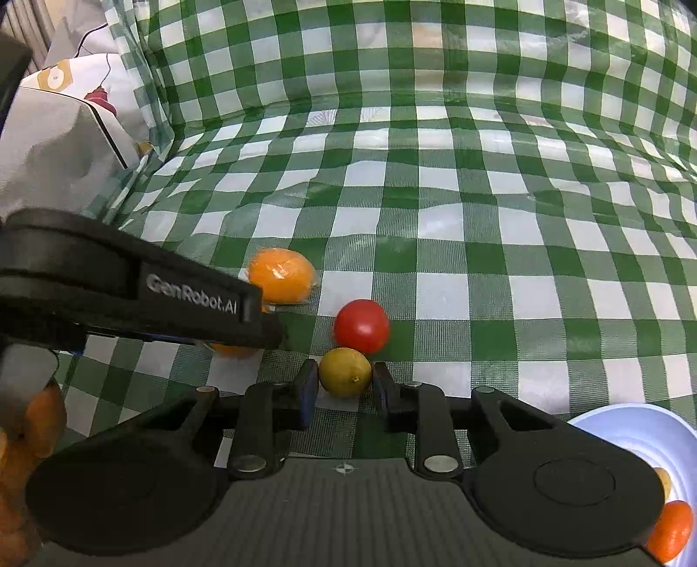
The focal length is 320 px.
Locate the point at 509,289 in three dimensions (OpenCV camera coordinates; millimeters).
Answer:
(102, -2, 186)

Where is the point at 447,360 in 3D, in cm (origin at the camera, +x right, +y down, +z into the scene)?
(5.7, 3.8, 17.3)

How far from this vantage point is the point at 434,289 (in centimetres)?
19.6

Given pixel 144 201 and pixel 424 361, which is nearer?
pixel 424 361

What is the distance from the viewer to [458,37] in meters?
0.257

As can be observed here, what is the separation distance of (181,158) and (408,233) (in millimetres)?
296

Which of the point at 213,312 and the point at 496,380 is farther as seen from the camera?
the point at 496,380

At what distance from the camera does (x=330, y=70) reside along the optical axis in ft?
1.012

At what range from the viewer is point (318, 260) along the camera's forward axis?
21.9 cm

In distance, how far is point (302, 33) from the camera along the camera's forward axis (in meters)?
0.278

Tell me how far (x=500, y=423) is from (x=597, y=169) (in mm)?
306

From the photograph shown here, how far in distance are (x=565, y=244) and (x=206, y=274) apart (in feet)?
0.751

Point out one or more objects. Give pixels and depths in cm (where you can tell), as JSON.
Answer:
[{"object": "white box", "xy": [57, 144]}, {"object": "tomato", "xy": [361, 326], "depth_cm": 17.3}, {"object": "yellow lemon", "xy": [344, 372], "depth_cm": 14.0}, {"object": "orange fruit", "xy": [673, 534]}, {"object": "white bowl", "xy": [631, 432]}]

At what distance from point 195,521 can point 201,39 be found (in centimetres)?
44.4

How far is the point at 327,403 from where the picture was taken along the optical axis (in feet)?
0.562

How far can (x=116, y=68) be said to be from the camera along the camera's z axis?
0.866 feet

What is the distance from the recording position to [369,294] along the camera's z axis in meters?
0.203

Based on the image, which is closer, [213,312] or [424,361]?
[213,312]
